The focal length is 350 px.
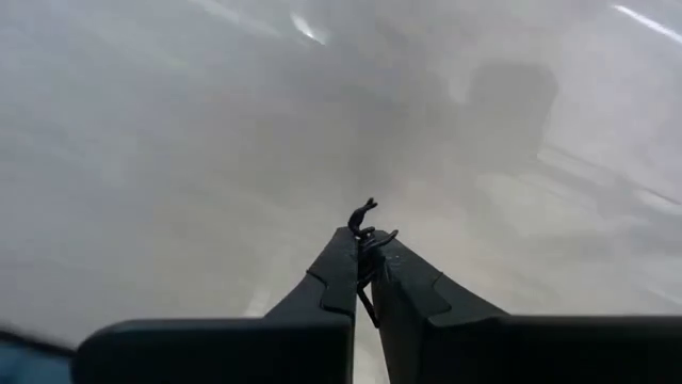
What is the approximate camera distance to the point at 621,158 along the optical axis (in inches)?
4.26

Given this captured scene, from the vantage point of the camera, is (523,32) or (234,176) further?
(234,176)

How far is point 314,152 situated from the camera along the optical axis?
11.4cm

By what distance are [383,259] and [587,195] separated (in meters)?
0.08

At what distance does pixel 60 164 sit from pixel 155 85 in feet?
0.17

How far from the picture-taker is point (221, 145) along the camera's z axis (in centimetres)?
11.4

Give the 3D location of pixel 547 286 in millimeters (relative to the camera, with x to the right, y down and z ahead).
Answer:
(81, 37, 134)

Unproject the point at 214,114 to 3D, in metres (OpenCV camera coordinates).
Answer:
(-0.040, -0.024, 0.109)

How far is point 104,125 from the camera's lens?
113 mm

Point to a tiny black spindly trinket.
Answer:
(363, 230)

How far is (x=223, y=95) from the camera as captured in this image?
10.6 cm

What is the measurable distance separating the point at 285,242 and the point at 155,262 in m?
0.06

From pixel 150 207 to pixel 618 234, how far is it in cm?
16.9

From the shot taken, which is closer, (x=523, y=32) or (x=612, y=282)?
(x=523, y=32)

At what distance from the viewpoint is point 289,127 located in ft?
0.36

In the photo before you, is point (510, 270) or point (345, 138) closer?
point (345, 138)

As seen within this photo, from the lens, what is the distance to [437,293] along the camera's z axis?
2.65 inches

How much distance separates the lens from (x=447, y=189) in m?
0.12
